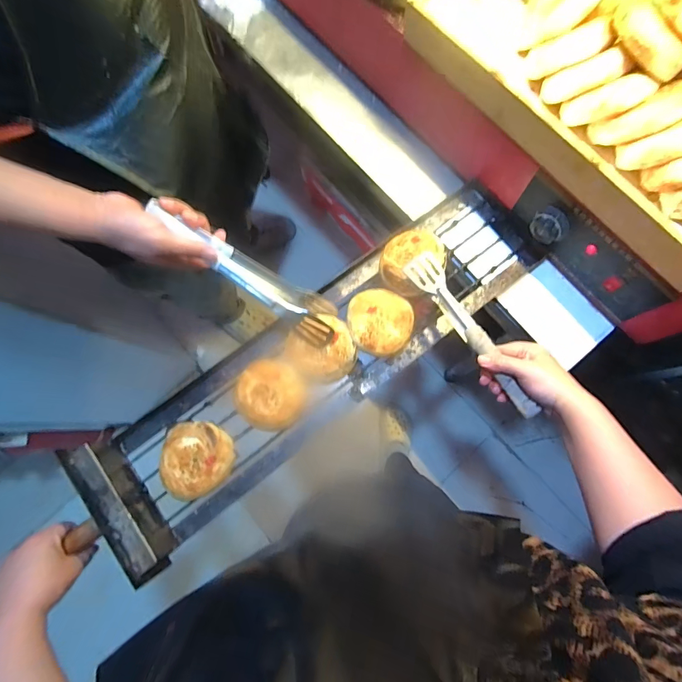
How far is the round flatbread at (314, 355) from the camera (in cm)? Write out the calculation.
Opposite edges: (282, 357), (345, 322)
Actual size ≈ 10.0 cm
Size in the image = sqrt((345 - 282)^2 + (357 - 322)^2) = 72 px
Focal length ≈ 390 px
Depth = focal length * actual size / size in the image = 390 * 10.0 / 72 = 54.2 cm
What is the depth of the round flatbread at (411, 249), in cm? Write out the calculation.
Opposite edges: (431, 232), (390, 289)
Actual size ≈ 10.2 cm
Size in the image = sqrt((431 - 390)^2 + (289 - 232)^2) = 70 px
Depth = focal length * actual size / size in the image = 390 * 10.2 / 70 = 56.8 cm
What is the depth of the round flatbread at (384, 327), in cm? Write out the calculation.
Opposite edges: (380, 288), (380, 358)
Actual size ≈ 10.2 cm
Size in the image = 358 - 288 = 70 px
Depth = focal length * actual size / size in the image = 390 * 10.2 / 70 = 56.8 cm
